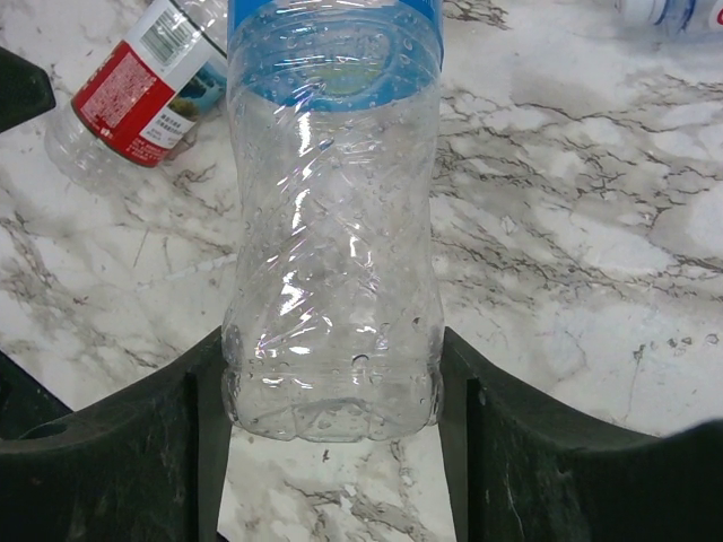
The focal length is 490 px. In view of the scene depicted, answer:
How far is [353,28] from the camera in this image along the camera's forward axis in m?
0.115

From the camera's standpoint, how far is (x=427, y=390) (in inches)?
4.40

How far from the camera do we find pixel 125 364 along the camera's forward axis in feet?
1.169

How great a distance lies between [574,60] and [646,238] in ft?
0.357

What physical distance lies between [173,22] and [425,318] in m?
0.256

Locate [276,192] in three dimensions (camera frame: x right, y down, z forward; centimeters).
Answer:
(-2.0, -1.8, 11.3)

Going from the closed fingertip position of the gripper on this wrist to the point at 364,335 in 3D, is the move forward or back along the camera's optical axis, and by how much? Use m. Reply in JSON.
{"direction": "back", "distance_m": 0.042}

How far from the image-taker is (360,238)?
111 mm

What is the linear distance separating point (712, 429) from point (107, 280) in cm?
38.9

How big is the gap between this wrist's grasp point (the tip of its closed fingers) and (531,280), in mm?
171

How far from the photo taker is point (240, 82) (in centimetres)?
11.9

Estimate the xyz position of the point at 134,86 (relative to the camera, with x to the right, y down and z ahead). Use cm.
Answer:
(-13.4, -10.9, 28.7)

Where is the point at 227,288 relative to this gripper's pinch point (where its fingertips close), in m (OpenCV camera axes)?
(-0.084, -0.007, 0.186)

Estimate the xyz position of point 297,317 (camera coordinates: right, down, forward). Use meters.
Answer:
(-0.014, 0.010, 0.107)

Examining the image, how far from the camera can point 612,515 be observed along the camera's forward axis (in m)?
0.052

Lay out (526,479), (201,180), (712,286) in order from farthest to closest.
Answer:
(201,180), (712,286), (526,479)

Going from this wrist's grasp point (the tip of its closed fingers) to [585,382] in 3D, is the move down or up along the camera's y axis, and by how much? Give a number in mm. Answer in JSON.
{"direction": "down", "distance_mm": 43}

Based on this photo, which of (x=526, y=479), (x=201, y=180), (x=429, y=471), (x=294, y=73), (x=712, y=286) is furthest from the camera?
(x=201, y=180)

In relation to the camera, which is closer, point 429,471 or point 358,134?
point 358,134

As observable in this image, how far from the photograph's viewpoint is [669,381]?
26.3 cm

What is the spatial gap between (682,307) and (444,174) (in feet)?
0.490

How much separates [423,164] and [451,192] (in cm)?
17.7

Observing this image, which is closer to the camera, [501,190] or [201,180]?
[501,190]

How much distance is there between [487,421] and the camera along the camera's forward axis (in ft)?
0.290

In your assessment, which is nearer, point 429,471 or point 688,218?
point 688,218

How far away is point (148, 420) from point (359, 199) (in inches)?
2.49

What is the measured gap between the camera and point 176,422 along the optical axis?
0.091 meters
